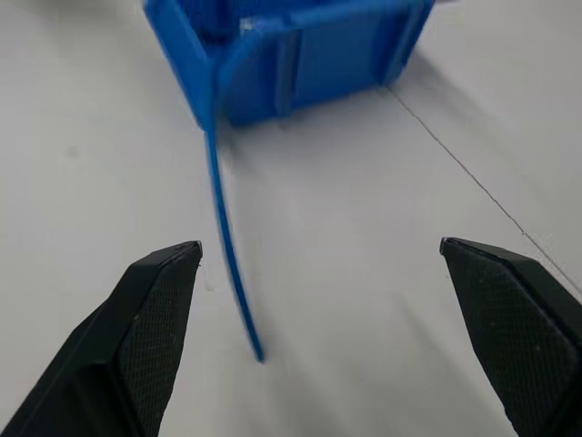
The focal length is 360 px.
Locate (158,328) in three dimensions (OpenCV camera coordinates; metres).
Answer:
(-0.026, 0.021, 0.071)

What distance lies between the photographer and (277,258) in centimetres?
19.6

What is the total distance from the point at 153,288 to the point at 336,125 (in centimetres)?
20.9

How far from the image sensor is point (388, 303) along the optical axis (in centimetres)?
18.0

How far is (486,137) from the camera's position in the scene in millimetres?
260

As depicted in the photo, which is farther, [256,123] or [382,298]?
[256,123]

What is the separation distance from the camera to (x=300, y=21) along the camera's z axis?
19.1 cm

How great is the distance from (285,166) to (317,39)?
0.252ft

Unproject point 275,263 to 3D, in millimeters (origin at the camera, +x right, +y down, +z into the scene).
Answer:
(-8, 23, 193)

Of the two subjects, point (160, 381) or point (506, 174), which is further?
point (506, 174)

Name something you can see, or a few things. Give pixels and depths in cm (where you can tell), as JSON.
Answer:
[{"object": "cable", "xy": [231, 262]}, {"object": "bin", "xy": [291, 55], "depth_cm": 20.3}]

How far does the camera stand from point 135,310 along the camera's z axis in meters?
0.06

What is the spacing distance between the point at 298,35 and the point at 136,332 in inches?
7.19

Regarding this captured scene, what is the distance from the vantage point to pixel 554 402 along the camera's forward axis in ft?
0.20

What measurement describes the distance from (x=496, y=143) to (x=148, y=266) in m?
0.27

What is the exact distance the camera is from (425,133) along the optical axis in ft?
0.85

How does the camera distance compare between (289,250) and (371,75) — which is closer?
(289,250)

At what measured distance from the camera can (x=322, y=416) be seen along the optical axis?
0.15 m
